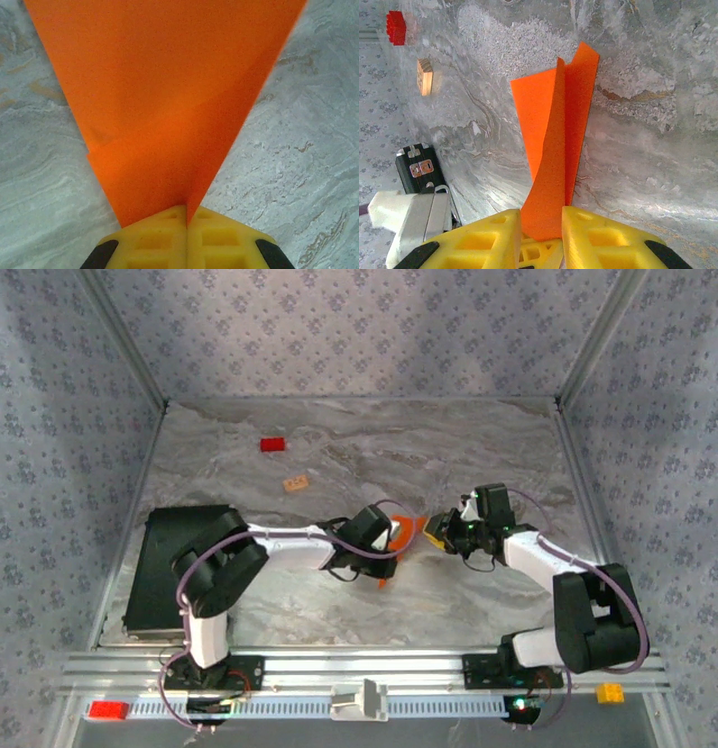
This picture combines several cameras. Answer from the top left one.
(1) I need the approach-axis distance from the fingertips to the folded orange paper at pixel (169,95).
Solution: 1.5cm
